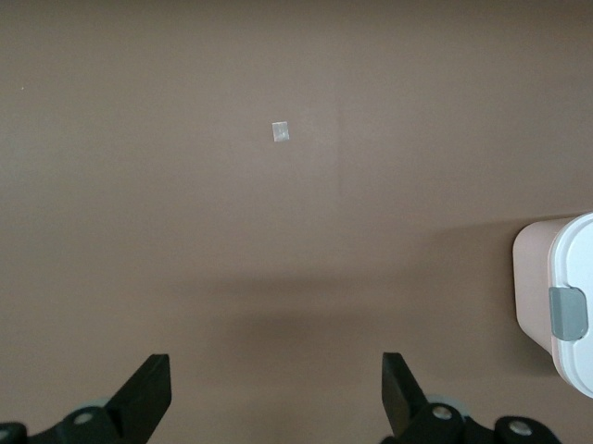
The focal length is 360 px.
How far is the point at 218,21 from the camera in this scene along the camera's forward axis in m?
0.55

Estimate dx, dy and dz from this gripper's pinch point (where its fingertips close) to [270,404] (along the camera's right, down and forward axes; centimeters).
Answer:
(-4.0, 24.3, 44.4)

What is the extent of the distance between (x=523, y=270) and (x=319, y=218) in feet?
1.04

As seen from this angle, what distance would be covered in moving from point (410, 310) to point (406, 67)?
0.38m

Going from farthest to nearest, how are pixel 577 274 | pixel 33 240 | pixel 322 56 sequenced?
pixel 33 240 > pixel 322 56 > pixel 577 274

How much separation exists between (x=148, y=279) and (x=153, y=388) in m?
0.50

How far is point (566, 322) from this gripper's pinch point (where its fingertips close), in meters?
0.43

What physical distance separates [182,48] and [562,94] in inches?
23.24

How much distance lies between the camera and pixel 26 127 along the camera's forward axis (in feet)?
1.86

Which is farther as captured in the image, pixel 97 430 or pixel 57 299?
pixel 57 299

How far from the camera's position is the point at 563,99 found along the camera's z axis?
0.55 metres

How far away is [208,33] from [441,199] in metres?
0.45

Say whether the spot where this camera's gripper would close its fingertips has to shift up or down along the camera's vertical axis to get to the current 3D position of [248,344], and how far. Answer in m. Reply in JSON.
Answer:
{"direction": "down", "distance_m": 0.136}

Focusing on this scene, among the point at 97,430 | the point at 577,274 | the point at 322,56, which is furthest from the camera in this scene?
the point at 322,56

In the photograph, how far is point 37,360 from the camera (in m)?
0.61

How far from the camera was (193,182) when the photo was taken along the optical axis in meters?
0.57

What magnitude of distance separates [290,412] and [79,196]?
502mm

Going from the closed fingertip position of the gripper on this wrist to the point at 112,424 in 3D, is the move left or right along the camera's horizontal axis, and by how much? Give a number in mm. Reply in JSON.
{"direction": "left", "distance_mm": 44}

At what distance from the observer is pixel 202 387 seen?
1.992 ft

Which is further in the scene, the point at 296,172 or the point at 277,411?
the point at 277,411

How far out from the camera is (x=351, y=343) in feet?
1.95

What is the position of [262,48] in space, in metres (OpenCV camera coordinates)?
(-0.056, -0.273, 0.548)

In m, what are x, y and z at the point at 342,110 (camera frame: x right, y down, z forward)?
(0.067, -0.179, 0.555)

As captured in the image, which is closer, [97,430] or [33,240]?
[97,430]

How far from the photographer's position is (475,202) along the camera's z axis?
0.57m

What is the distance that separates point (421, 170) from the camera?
56.3cm

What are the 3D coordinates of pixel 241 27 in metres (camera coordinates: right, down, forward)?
(-0.089, -0.305, 0.546)
